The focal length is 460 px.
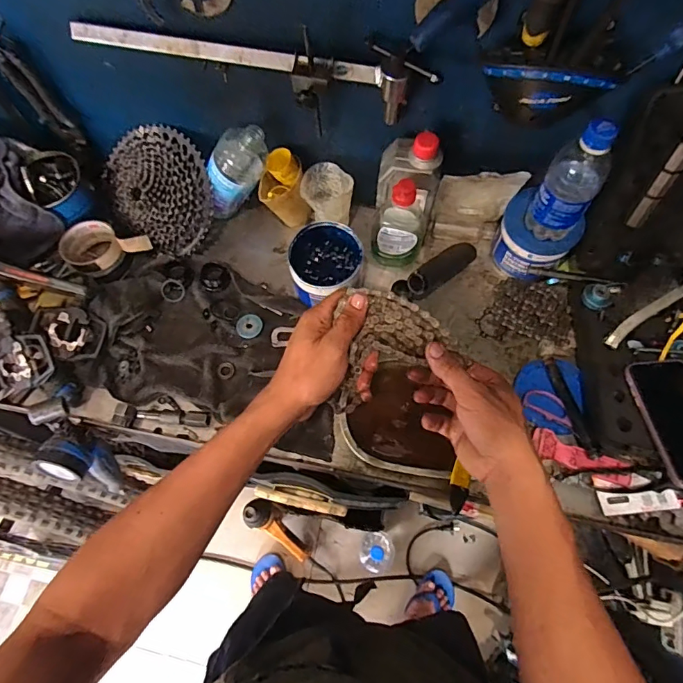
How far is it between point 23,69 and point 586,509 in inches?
35.89

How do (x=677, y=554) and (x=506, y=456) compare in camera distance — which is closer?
(x=506, y=456)

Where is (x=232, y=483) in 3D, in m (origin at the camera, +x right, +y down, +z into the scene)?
(-0.094, 0.123, 0.397)

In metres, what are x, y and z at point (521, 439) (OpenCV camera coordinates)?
(0.158, 0.085, 0.402)

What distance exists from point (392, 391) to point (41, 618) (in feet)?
1.408

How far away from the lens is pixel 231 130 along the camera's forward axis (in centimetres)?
63.5

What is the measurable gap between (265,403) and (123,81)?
50.3 centimetres

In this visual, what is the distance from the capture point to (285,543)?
1.236 meters

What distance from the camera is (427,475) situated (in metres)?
0.569

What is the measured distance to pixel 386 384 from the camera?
62.2cm

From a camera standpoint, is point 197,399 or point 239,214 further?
point 239,214

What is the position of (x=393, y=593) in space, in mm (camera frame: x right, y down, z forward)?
(143, 698, 1273)

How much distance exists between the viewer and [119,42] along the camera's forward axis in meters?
0.541

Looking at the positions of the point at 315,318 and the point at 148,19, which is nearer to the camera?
the point at 315,318

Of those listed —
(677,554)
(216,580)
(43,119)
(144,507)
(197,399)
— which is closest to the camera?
(144,507)

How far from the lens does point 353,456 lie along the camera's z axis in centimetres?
59.4

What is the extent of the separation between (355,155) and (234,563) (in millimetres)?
1143

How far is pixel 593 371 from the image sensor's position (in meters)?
0.600

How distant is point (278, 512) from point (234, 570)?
0.228 m

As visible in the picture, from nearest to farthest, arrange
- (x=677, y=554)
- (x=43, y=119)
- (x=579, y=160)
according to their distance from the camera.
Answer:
(x=579, y=160) < (x=43, y=119) < (x=677, y=554)

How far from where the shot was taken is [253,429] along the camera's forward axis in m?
0.398

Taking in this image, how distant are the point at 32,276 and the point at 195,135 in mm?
303

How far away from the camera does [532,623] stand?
36.2cm
